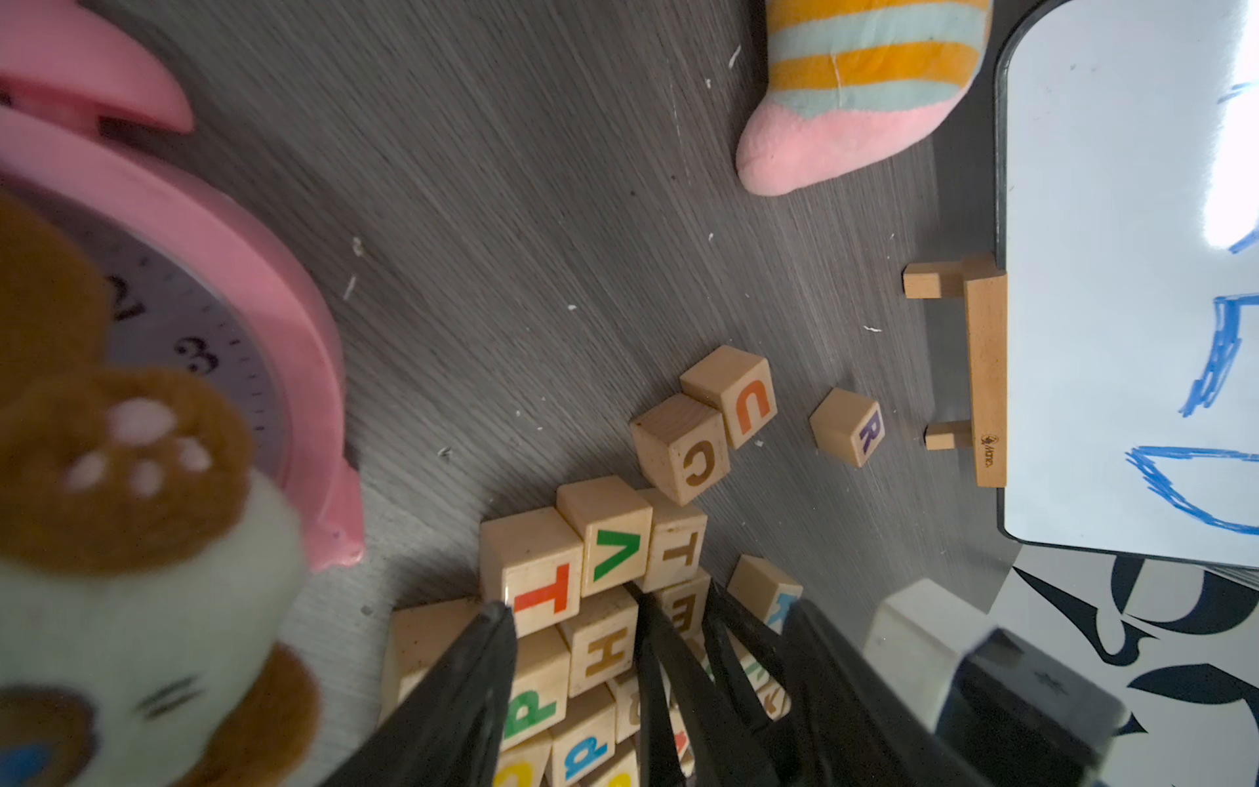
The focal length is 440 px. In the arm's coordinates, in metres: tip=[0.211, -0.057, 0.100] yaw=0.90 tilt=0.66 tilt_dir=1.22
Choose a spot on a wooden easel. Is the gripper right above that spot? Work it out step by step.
Wooden easel: at (972, 280)
Spot straight below the gripper: (500, 470)
Gap right in the picture: about 0.263 m
Gap up in the picture: about 0.055 m
Picture right, in the arm's axes = (cos(yaw), sin(yaw)) = (cos(0.90), sin(0.90)) = (0.622, 0.783)
Picture up, in the arm's axes = (-sin(yaw), cos(yaw)) = (-0.783, 0.622)
Move = gap right * picture right + gap up * picture up = 0.263 * (0.622, 0.783) + 0.055 * (-0.783, 0.622) = (0.121, 0.240) m
Target = tip + move = (0.211, -0.057) + (0.121, 0.240) = (0.332, 0.183) m
Distance to move = sqrt(0.121^2 + 0.240^2) = 0.269 m
Lined up (within 0.02 m)? 0.269 >= 0.02, so no
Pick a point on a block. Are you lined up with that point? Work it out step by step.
Block: at (728, 381)
Spot straight below the gripper: (500, 470)
Gap right in the picture: about 0.091 m
Gap up in the picture: about 0.022 m
Picture right, in the arm's axes = (cos(yaw), sin(yaw)) = (cos(0.90), sin(0.90)) = (0.622, 0.783)
Picture up, in the arm's axes = (-sin(yaw), cos(yaw)) = (-0.783, 0.622)
Move = gap right * picture right + gap up * picture up = 0.091 * (0.622, 0.783) + 0.022 * (-0.783, 0.622) = (0.039, 0.085) m
Target = tip + move = (0.211, -0.057) + (0.039, 0.085) = (0.250, 0.028) m
Distance to move = sqrt(0.039^2 + 0.085^2) = 0.094 m
Lined up (within 0.02 m)? 0.094 >= 0.02, so no
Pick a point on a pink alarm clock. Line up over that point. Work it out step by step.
Pink alarm clock: at (220, 307)
Spot straight below the gripper: (500, 470)
Gap right in the picture: about -0.062 m
Gap up in the picture: about 0.063 m
Picture right, in the arm's axes = (cos(yaw), sin(yaw)) = (cos(0.90), sin(0.90)) = (0.622, 0.783)
Picture up, in the arm's axes = (-sin(yaw), cos(yaw)) = (-0.783, 0.622)
Move = gap right * picture right + gap up * picture up = -0.062 * (0.622, 0.783) + 0.063 * (-0.783, 0.622) = (-0.088, -0.009) m
Target = tip + move = (0.211, -0.057) + (-0.088, -0.009) = (0.123, -0.066) m
Distance to move = sqrt((-0.088)^2 + (-0.009)^2) = 0.088 m
Lined up already (within 0.02 m)? 0.088 >= 0.02, so no
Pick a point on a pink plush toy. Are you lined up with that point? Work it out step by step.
Pink plush toy: at (872, 63)
Spot straight below the gripper: (500, 470)
Gap right in the picture: about 0.108 m
Gap up in the picture: about 0.126 m
Picture right, in the arm's axes = (cos(yaw), sin(yaw)) = (cos(0.90), sin(0.90)) = (0.622, 0.783)
Picture up, in the arm's axes = (-sin(yaw), cos(yaw)) = (-0.783, 0.622)
Move = gap right * picture right + gap up * picture up = 0.108 * (0.622, 0.783) + 0.126 * (-0.783, 0.622) = (-0.031, 0.163) m
Target = tip + move = (0.211, -0.057) + (-0.031, 0.163) = (0.180, 0.106) m
Distance to move = sqrt((-0.031)^2 + 0.163^2) = 0.166 m
Lined up (within 0.02 m)? 0.166 >= 0.02, so no
